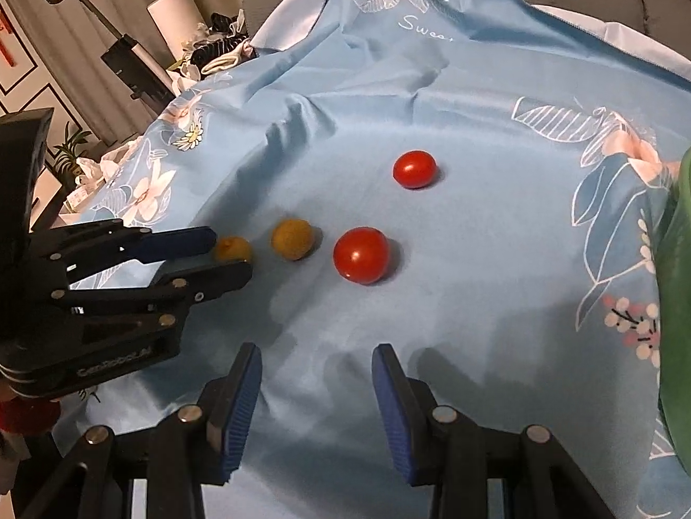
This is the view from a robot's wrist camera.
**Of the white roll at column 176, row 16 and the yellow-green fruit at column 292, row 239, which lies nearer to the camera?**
yellow-green fruit

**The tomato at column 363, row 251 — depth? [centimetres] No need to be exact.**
17

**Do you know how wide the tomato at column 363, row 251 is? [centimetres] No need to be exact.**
3

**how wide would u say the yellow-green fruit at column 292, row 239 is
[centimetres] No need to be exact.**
3

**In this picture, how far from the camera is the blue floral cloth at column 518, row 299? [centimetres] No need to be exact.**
14

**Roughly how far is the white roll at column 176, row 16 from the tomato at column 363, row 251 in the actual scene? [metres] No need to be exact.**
1.18

